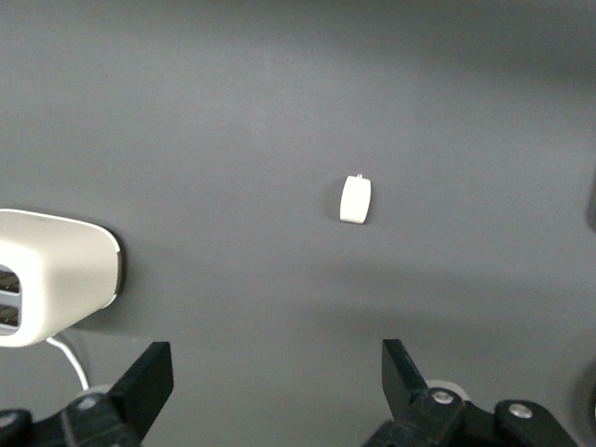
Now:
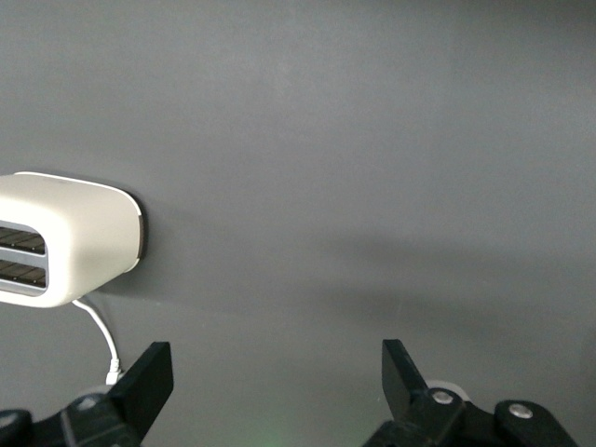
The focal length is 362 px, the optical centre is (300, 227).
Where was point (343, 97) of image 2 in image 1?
[315, 140]
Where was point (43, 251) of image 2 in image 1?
[17, 290]
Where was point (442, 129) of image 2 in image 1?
[409, 171]
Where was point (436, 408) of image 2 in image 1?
on the gripper
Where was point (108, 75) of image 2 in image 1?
[92, 118]
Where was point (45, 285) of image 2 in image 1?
[17, 323]
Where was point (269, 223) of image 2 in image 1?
[246, 259]
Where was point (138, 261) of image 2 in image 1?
[115, 297]
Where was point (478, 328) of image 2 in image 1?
[450, 360]
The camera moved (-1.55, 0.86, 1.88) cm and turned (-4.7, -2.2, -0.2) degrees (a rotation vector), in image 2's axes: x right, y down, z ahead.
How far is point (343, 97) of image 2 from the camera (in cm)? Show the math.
Same point in image 1: (315, 140)
Lens distortion: small
With the camera's turn undone = (315, 140) rotated by (4.7, 2.2, 0.2) degrees = (330, 108)
Parallax in x = 330 - 343 = -13 px
Pixels from centre = 330 - 300 = 30 px
Depth = (focal length * move right - pixels from centre * move ahead) / parallax = (362 * (-1.55) - 30 * 1.88) / (-13) = (-561.1 - 56.4) / (-13) = -617.5 / (-13) = 47.5 cm
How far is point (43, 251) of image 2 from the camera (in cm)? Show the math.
Same point in image 1: (17, 290)
Lens distortion: small
With the camera's turn undone = (17, 290) rotated by (4.7, 2.2, 0.2) degrees = (41, 258)
Parallax in y = 258 - 251 = 7 px, too small to triangulate
Depth: about 41.9 cm
